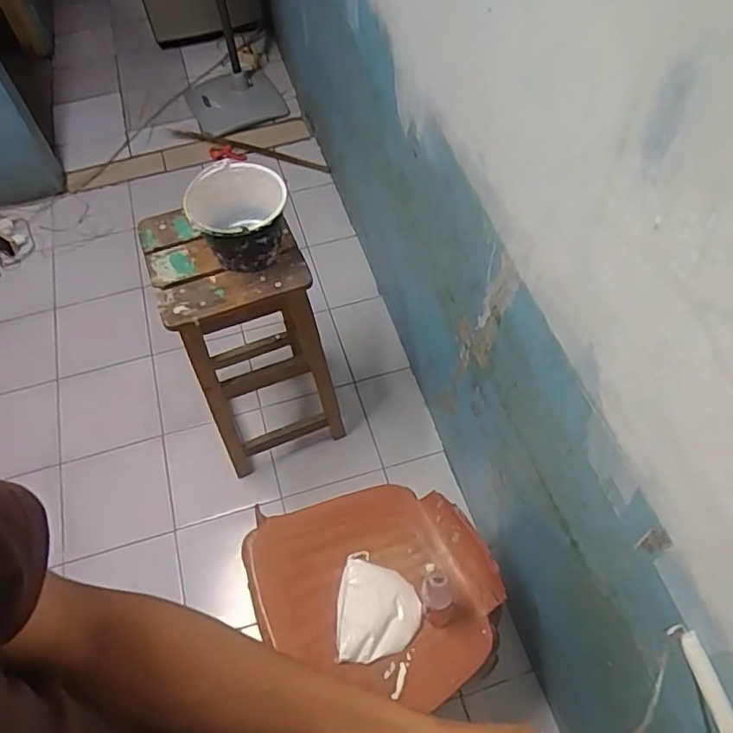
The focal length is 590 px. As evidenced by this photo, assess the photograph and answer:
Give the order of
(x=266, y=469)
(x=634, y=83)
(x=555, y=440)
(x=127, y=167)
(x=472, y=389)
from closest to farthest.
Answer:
(x=634, y=83)
(x=555, y=440)
(x=472, y=389)
(x=266, y=469)
(x=127, y=167)

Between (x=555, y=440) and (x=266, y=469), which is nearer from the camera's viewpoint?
(x=555, y=440)

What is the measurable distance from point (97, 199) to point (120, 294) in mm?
464

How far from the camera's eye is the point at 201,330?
1.128 meters

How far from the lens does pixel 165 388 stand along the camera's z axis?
1.826m

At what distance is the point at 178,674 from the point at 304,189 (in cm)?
218.8

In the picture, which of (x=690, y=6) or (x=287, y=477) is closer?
(x=690, y=6)

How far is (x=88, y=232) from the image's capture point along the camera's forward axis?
2.172 metres

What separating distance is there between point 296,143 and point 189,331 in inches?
64.05

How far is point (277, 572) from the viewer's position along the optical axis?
3.702 feet

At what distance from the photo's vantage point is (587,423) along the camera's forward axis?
2.746 feet

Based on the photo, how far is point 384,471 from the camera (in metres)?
1.709

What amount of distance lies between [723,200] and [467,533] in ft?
2.714

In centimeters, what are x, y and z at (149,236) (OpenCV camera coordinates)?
(-44.5, -26.8, 120.8)

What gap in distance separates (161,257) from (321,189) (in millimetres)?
1303

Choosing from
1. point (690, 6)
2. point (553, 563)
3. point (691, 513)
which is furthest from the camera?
point (553, 563)

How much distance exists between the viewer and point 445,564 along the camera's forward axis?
115.8cm

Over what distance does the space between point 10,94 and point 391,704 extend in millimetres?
2193

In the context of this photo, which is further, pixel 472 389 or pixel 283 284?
pixel 472 389

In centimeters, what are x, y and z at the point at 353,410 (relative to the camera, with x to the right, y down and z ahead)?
(-3.8, 13.3, 179.0)

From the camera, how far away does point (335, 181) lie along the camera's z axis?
2.372m

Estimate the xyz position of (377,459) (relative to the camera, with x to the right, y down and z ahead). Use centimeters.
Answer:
(3.2, 27.2, 172.2)

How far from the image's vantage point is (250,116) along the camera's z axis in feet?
8.557
